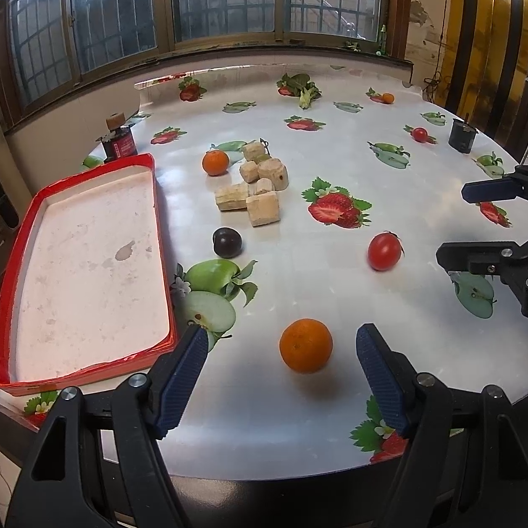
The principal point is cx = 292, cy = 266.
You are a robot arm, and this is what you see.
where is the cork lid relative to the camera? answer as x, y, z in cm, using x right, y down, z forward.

-27.2, -23.0, 31.5

